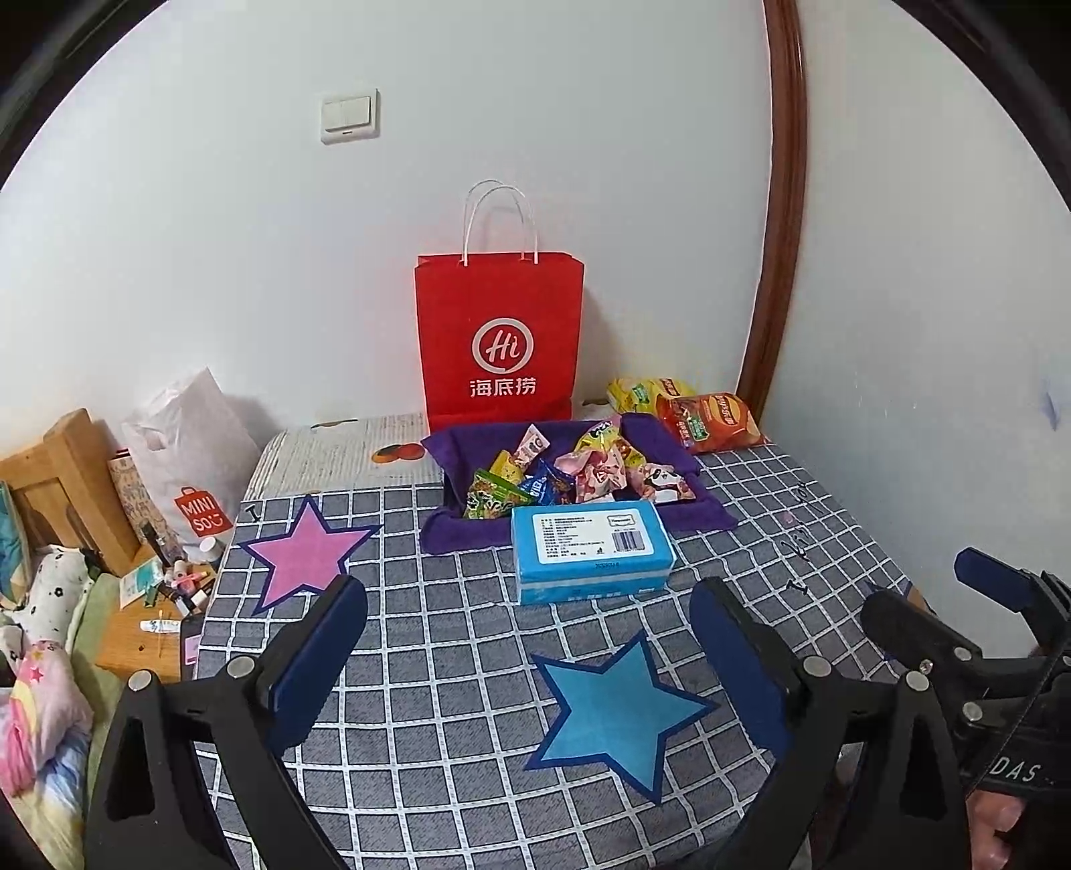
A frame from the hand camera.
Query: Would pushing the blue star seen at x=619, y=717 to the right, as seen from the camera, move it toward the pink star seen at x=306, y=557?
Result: no
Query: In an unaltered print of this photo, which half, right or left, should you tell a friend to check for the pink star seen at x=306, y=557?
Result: left
